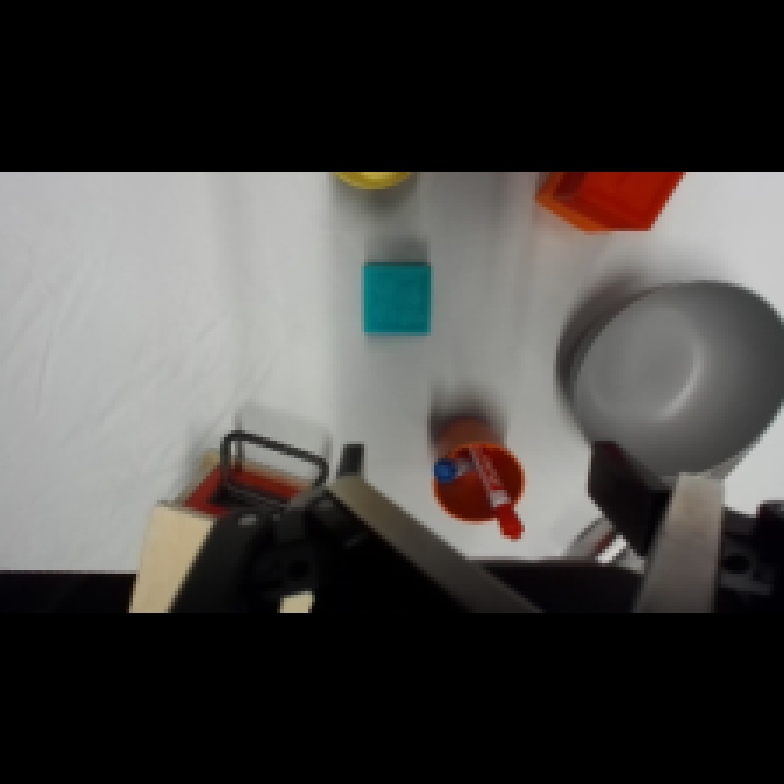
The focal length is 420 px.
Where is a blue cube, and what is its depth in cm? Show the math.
Position in the image: (397, 295)
Opposite edges: (397, 264), (397, 334)
Apparent size = 334 − 264 = 70 px
Physical size ≈ 5.6 cm
Depth = focal length × physical size ÷ apparent size = 420 × 5.6 ÷ 70 = 33.6 cm
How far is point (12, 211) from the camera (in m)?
0.377
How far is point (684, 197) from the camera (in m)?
0.362
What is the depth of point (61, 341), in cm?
41.4
